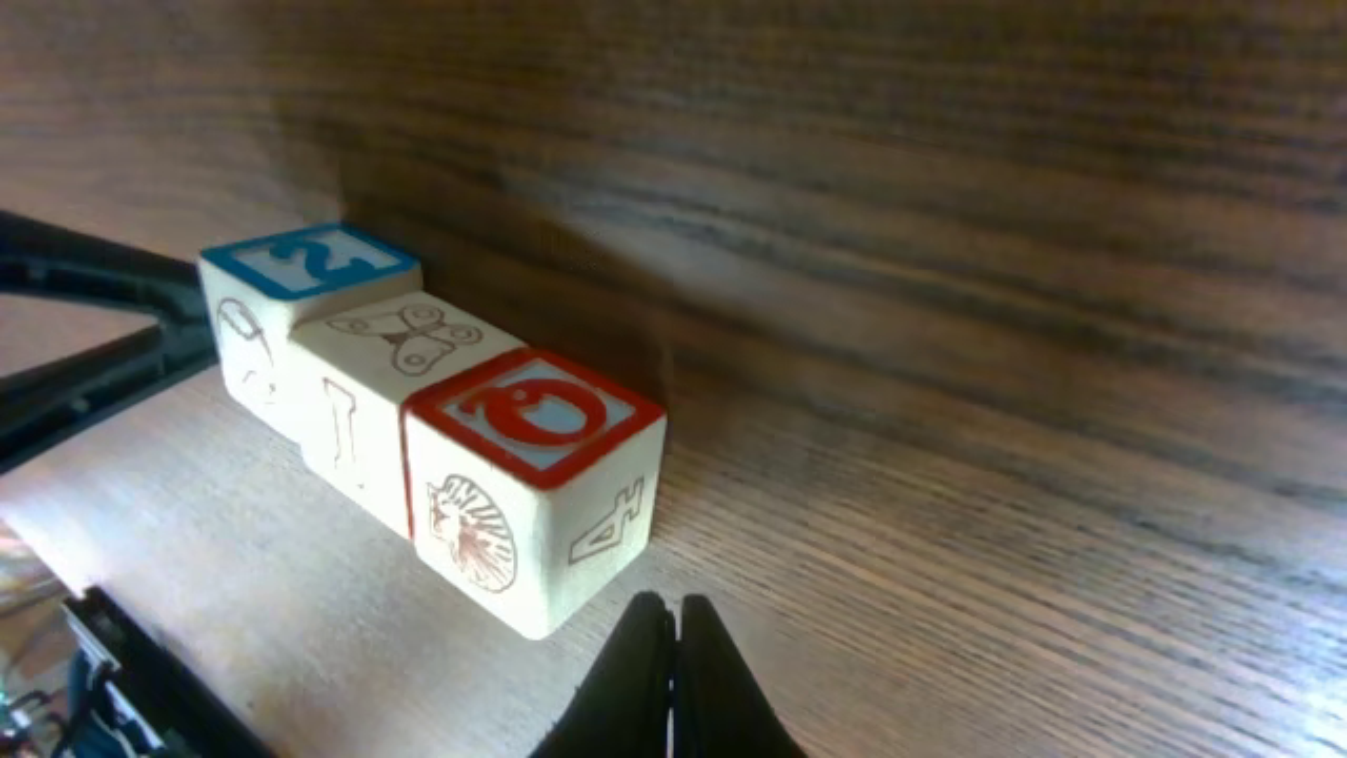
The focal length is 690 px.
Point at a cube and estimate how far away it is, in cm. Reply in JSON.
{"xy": [535, 441], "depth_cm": 9.9}
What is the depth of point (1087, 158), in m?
0.068
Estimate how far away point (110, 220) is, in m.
0.226
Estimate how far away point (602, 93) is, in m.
0.098
